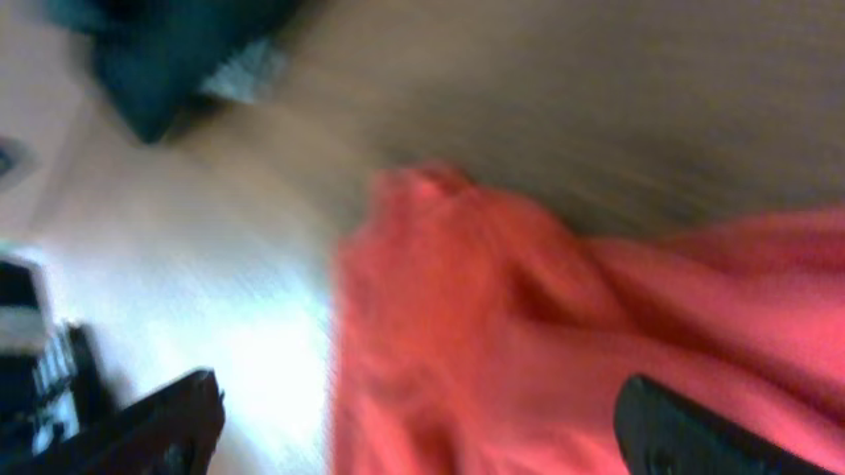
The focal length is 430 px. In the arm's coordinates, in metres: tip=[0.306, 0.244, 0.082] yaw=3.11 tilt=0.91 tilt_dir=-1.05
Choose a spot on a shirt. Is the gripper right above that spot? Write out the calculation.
Shirt: at (530, 304)
Going straight down, the gripper lands at: (525, 386)
Offset right in the picture ~ 0.000 m
Offset up in the picture ~ 0.029 m
Picture right, in the arm's axes = (cos(yaw), sin(yaw)) = (cos(3.11), sin(3.11)) = (-1.000, 0.032)
Picture up, in the arm's axes = (-sin(yaw), cos(yaw)) = (-0.032, -1.000)
Move = offset right * picture right + offset up * picture up = 0.000 * (-1.000, 0.032) + 0.029 * (-0.032, -1.000) = (-0.001, -0.029) m
Goal = tip + move = (0.306, 0.244) + (-0.001, -0.029) = (0.305, 0.215) m
Length of the move = sqrt((-0.001)**2 + (-0.029)**2) = 0.029 m
Lined up (within 0.02 m)? 0.029 >= 0.02, so no
